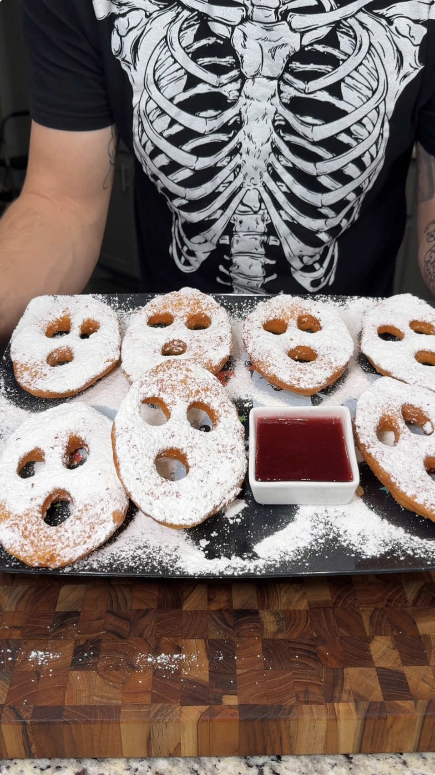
I want to know how far the white square dipping bowl is from the camera.
Options: 655 mm | 1132 mm | 1956 mm | 3379 mm
=> 655 mm
How far off is the ghost face donut @ (179, 445) from whoever took this picture?
Options: 169 mm | 336 mm | 1332 mm | 669 mm
=> 669 mm
I'm about to grab the ghost face donut @ (179, 445). How wide is it?
Options: 93 mm | 878 mm | 415 mm | 196 mm
=> 93 mm
Tell me how wide the white square dipping bowl is.
Options: 19 mm | 39 mm | 80 mm
=> 80 mm
Determine the distance from the white square dipping bowl @ (303, 487) to the ghost face donut @ (179, 445).
Options: 58 mm | 94 mm
=> 94 mm
